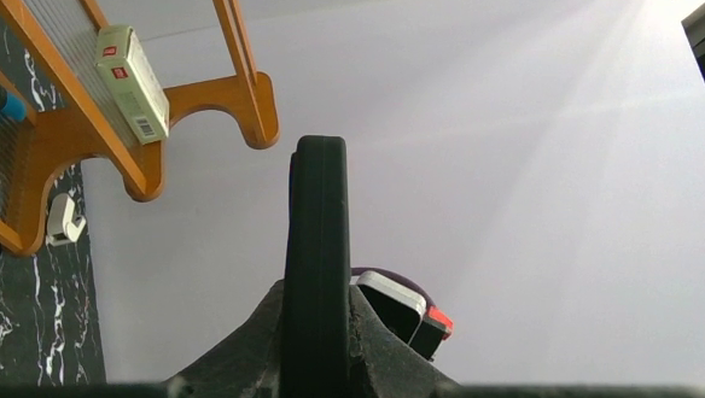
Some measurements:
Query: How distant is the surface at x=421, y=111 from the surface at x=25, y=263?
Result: roughly 578 mm
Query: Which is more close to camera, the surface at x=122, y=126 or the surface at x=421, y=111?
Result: the surface at x=122, y=126
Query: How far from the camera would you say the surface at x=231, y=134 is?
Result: roughly 813 mm
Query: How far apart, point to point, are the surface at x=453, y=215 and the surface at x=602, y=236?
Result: roughly 216 mm
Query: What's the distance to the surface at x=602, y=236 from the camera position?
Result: roughly 769 mm
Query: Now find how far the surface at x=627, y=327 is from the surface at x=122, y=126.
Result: roughly 712 mm
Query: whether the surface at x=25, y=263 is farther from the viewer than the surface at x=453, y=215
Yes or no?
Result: no
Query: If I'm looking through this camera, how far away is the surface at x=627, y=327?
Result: roughly 747 mm
